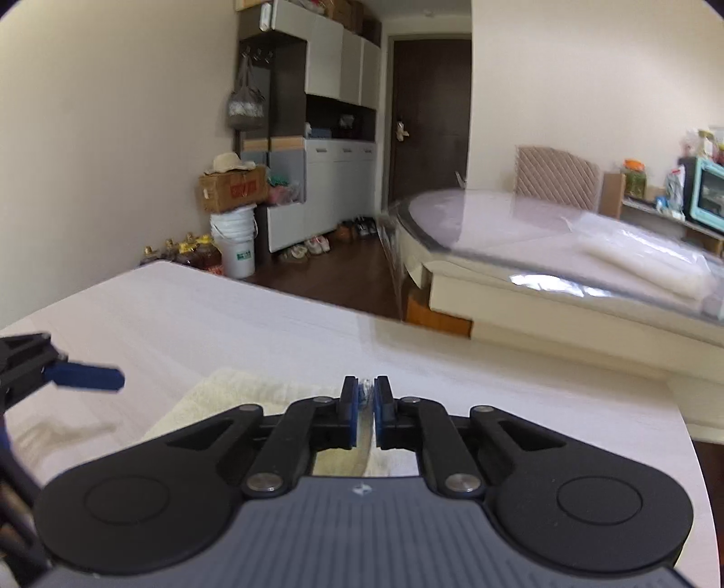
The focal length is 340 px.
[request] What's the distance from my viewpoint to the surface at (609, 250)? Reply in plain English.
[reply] The surface at (609, 250) sits about 0.30 m away.
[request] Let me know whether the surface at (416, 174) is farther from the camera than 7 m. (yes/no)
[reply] No
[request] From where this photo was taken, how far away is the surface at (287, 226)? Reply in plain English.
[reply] 2.31 m or so.
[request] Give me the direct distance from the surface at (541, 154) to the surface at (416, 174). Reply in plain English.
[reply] Looks like 1.98 m.
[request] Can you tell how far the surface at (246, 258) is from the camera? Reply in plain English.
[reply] Its depth is about 2.09 m.
